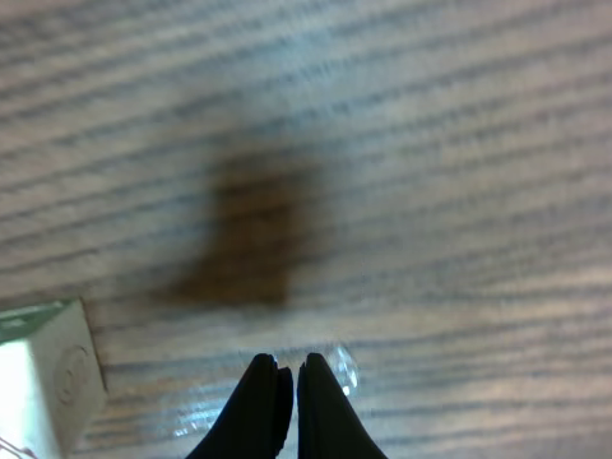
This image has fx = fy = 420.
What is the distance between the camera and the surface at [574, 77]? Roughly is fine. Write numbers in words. twelve centimetres
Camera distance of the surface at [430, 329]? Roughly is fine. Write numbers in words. twelve centimetres
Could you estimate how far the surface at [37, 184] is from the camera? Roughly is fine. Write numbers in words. ten centimetres
